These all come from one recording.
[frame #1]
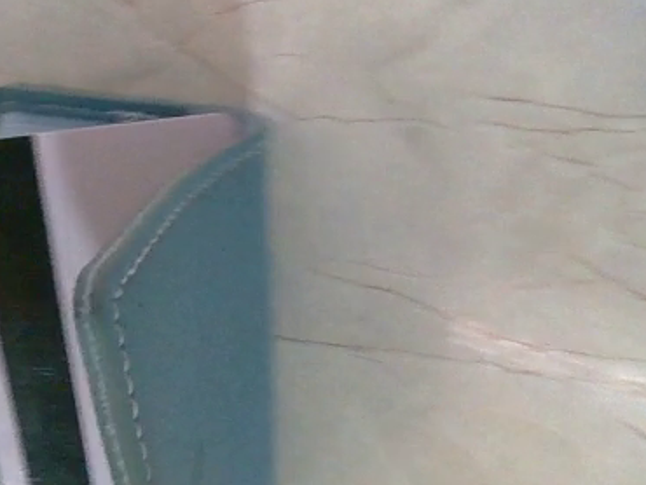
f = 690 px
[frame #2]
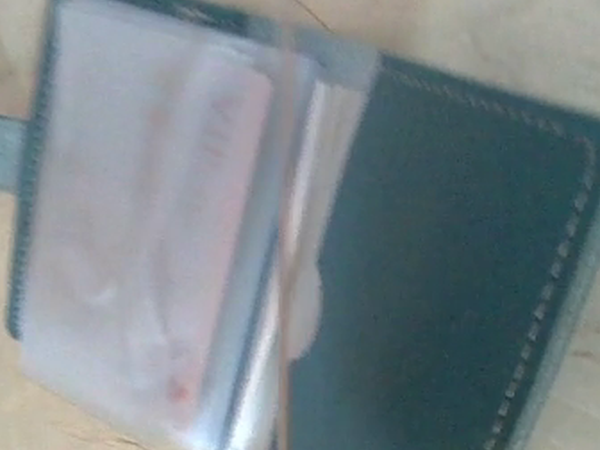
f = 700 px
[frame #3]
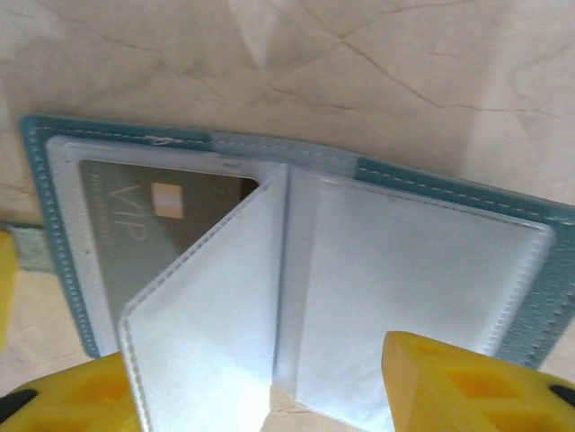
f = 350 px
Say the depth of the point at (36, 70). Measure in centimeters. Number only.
10.0

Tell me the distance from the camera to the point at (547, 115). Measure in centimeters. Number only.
8.9

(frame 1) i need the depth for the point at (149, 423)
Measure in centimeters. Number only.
8.1

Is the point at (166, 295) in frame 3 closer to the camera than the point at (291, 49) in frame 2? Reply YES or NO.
YES

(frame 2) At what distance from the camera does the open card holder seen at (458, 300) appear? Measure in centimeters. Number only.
13.4

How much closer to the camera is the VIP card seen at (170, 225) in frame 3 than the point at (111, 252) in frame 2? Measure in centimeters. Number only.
5.8

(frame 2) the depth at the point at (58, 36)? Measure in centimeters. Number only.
17.4

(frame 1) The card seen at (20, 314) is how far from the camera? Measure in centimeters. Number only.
11.6

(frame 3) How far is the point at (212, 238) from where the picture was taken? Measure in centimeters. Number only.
7.3

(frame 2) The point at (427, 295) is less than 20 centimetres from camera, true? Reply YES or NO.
YES

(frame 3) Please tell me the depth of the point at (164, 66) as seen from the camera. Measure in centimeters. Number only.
9.5

